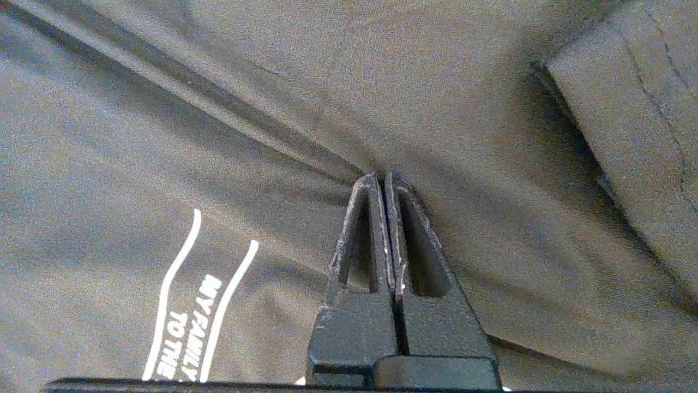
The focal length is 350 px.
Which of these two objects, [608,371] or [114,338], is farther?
[114,338]

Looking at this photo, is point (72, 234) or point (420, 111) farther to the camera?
point (72, 234)

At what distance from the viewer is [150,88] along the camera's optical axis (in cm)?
13.1

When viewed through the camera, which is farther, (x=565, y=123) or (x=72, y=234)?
(x=72, y=234)

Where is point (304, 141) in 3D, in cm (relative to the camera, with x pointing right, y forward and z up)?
(-1.6, 11.9, 1.9)

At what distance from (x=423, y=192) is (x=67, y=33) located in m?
0.153

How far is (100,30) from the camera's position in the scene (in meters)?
0.136

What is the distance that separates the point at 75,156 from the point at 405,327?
0.485ft

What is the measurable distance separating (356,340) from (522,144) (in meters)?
0.074

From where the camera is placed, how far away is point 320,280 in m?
0.125

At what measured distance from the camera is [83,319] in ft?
0.494

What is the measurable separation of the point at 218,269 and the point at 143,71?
0.264 feet

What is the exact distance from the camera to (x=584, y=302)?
0.103 metres

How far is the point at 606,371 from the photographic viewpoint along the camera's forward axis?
103 millimetres

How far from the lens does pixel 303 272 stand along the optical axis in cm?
12.6

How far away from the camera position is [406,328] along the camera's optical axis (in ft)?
0.239

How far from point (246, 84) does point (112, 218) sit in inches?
3.19

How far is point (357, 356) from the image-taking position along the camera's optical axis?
0.068 m

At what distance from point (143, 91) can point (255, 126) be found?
0.048 metres

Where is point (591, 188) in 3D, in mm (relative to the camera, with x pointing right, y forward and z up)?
(69, 100, 3)

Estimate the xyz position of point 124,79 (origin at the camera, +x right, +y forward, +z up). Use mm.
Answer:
(-87, 133, 45)
